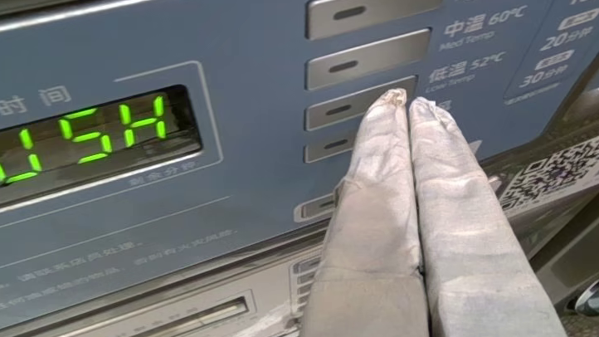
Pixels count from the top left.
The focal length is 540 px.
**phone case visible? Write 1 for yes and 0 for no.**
0

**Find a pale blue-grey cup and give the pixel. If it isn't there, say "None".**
None

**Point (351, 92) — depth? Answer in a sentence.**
From the lens, point (351, 92) is about 12.5 centimeters away.

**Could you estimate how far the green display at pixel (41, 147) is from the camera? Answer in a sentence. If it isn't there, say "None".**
From where the picture was taken, the green display at pixel (41, 147) is about 10.7 centimeters away.

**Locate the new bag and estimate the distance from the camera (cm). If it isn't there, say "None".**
None

